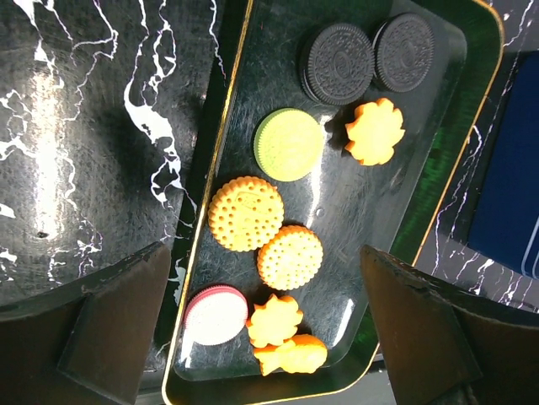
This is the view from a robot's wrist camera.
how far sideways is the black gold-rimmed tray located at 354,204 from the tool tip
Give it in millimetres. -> That's 65 millimetres to the right.
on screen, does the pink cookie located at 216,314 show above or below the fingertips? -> The pink cookie located at 216,314 appears below the fingertips in the frame.
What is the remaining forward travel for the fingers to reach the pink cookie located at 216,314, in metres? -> About 0.007 metres, forward only.
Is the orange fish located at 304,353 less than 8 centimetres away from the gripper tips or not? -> no
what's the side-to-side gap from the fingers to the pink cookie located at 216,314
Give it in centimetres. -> Approximately 3.6 centimetres to the left.
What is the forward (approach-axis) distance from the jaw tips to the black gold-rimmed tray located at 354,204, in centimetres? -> It's 7.9 centimetres.
